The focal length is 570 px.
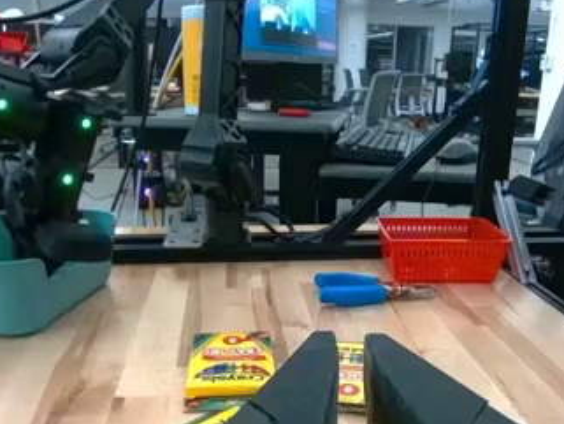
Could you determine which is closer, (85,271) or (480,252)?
(85,271)

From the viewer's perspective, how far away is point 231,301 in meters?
0.560

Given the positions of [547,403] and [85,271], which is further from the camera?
[85,271]

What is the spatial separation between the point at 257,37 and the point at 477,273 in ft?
2.145

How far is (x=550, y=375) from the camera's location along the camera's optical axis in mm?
438

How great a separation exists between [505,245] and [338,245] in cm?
20.7

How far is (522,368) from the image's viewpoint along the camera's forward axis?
1.469ft

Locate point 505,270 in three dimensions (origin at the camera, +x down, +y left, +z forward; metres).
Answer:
(0.071, -0.274, 0.687)

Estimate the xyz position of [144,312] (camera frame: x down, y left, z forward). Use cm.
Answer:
(9.5, 12.9, 53.6)

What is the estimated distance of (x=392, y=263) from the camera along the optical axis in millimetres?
664

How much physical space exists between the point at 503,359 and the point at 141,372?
0.294 meters

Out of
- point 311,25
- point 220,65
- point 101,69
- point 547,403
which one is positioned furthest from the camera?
point 311,25

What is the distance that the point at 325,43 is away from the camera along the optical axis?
1209 millimetres

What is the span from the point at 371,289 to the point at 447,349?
12.4 centimetres

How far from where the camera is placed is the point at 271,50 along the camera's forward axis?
1.122 metres

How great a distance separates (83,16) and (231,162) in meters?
0.239

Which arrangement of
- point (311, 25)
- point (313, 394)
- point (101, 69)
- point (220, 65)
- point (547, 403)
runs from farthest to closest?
point (311, 25) → point (220, 65) → point (101, 69) → point (547, 403) → point (313, 394)

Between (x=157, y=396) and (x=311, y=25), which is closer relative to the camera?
(x=157, y=396)

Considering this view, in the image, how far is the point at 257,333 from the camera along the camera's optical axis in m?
0.494

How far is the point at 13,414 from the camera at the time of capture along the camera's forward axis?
0.381 m

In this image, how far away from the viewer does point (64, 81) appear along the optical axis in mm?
512

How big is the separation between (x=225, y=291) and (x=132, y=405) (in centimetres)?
20.4

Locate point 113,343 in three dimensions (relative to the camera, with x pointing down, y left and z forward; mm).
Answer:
(111, 142, 476)
